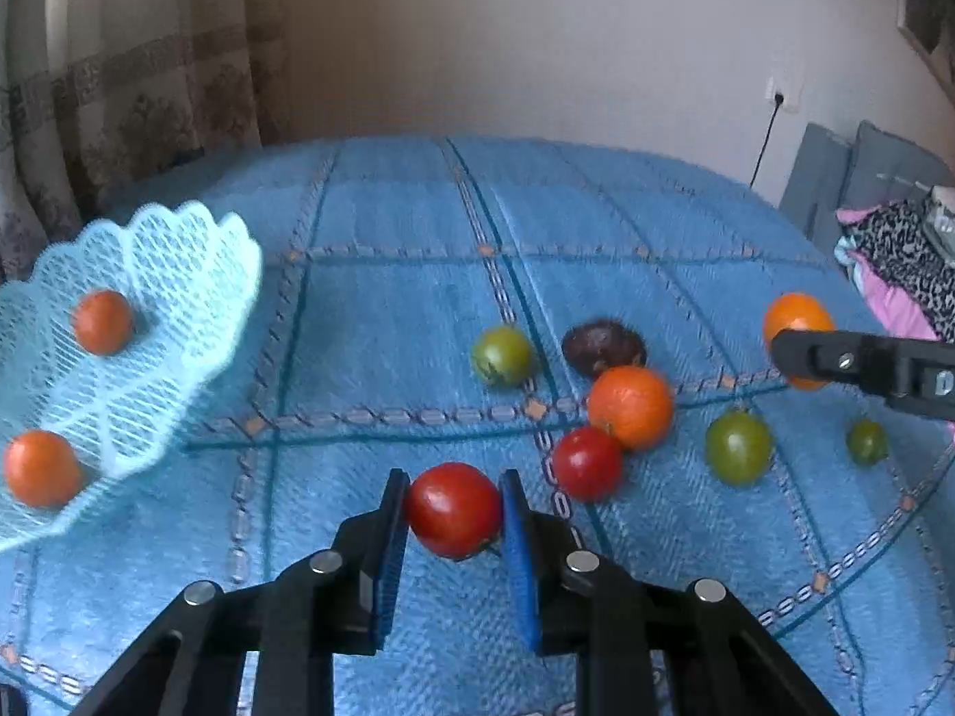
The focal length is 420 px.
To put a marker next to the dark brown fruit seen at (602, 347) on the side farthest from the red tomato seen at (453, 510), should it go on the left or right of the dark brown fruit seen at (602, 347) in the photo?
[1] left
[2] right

2

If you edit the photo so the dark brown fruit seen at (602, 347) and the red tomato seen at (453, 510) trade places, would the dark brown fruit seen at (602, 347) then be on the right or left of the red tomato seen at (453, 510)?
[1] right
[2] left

2

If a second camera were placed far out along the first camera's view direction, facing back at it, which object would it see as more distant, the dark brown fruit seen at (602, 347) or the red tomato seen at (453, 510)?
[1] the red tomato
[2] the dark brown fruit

1

